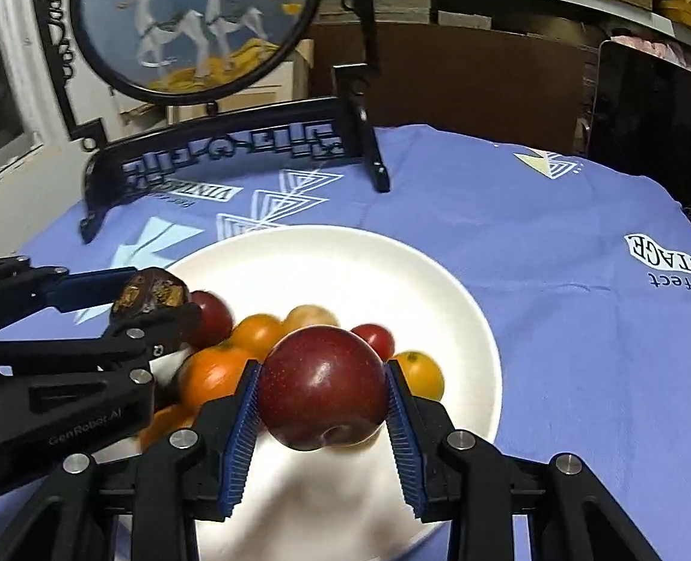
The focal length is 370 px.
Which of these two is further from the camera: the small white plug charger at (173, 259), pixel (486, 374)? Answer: not in this picture
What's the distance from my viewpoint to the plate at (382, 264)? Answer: around 27.6 centimetres
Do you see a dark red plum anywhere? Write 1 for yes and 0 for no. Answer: 1
